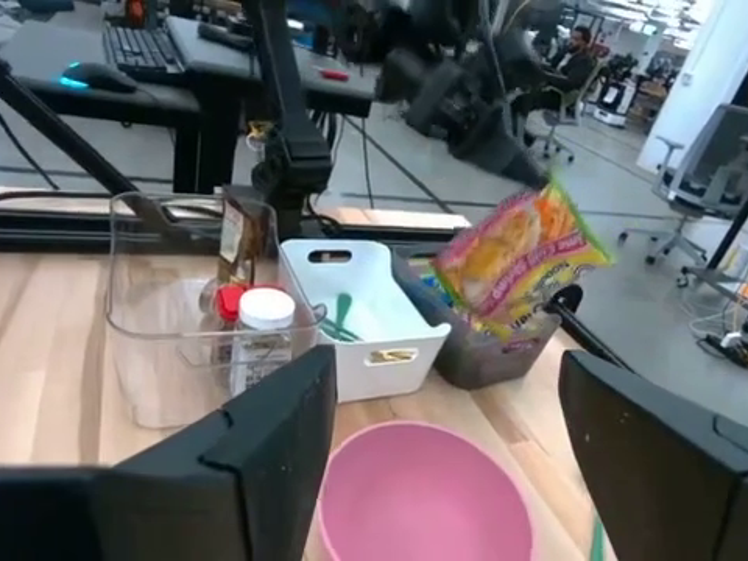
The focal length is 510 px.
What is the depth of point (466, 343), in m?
0.543
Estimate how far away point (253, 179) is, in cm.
67.5
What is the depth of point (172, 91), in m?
1.043
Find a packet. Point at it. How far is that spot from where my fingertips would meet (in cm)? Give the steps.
Where the fingertips would meet: at (453, 370), depth: about 10.9 cm
Packet: at (525, 251), depth: about 48.5 cm
Forward = object depth - fingertip depth = 48.5 - 10.9 = 37.6 cm
Right of the fingertips: about 10.6 cm
Down from the fingertips: about -5.0 cm
Total distance = sqrt(forward^2 + right^2 + down^2) = sqrt(37.6^2 + 10.6^2 + (-5.0)^2) = 39.4 cm
